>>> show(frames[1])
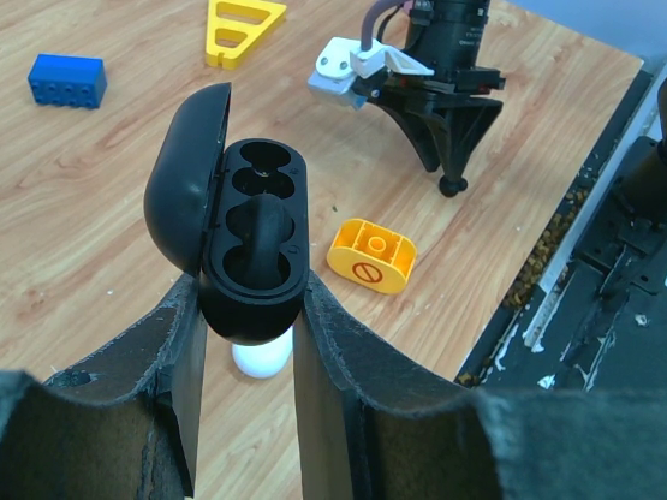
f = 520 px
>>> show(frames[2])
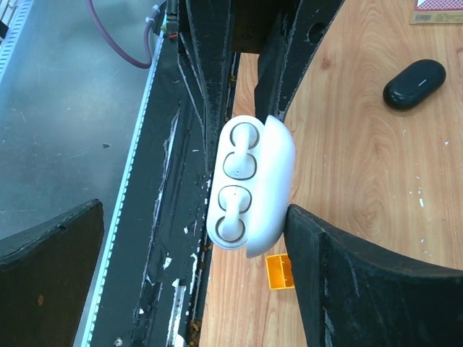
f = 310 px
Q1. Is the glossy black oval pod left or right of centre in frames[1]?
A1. left

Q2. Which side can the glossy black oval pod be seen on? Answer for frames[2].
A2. right

